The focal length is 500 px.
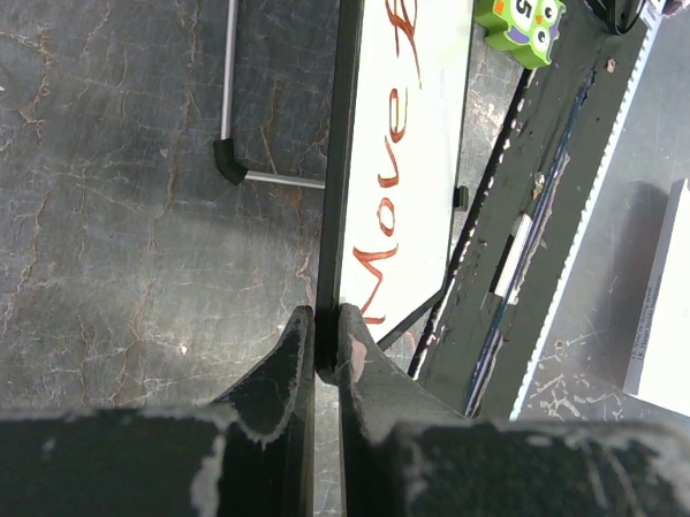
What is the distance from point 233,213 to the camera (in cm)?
27.7

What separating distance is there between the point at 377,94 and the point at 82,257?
0.173 meters

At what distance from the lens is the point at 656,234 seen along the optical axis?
1.670 ft

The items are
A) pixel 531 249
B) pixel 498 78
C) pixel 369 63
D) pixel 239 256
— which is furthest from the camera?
pixel 531 249

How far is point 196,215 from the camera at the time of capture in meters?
0.267

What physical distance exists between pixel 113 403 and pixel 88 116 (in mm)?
145

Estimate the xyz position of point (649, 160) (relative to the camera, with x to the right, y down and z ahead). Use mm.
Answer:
(297, -96, 488)

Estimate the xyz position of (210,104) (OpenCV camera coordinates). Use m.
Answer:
(-0.072, -0.083, 0.263)

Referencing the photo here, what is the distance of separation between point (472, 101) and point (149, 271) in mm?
251

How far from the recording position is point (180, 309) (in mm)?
268

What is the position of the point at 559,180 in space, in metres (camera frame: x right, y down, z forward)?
(0.178, -0.065, 0.416)

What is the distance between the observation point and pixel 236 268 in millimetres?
282

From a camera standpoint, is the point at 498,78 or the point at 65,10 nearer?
the point at 65,10

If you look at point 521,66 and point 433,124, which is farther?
point 521,66

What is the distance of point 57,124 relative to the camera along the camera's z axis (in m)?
0.228

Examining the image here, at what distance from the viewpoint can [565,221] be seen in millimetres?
427

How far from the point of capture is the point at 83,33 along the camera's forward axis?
0.229m

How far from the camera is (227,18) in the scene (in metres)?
0.262

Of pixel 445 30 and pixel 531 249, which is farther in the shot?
pixel 531 249

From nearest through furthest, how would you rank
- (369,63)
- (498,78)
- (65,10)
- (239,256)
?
1. (369,63)
2. (65,10)
3. (239,256)
4. (498,78)

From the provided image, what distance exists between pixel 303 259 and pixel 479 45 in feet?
0.669

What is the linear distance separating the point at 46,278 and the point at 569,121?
0.397 meters

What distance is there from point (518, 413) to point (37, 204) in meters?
0.388
